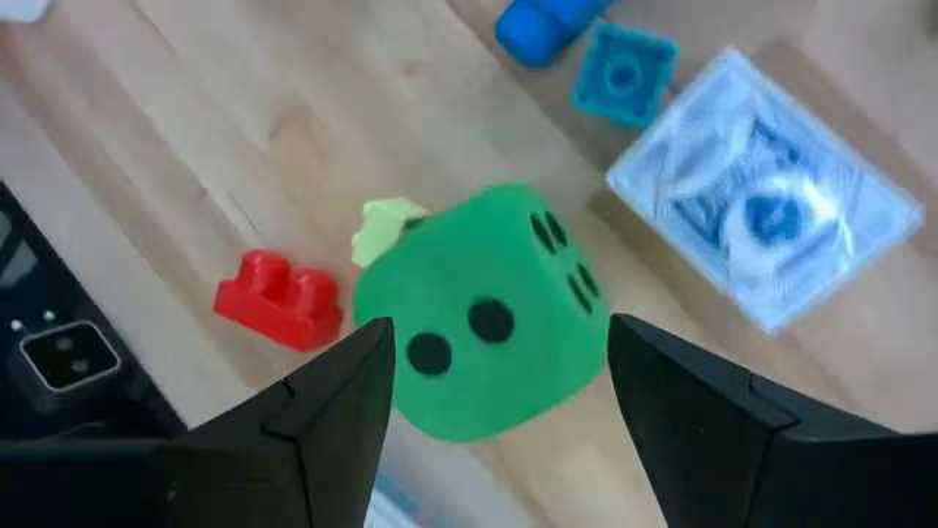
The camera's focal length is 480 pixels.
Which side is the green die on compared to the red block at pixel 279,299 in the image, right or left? Right
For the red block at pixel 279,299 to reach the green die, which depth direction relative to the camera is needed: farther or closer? Closer
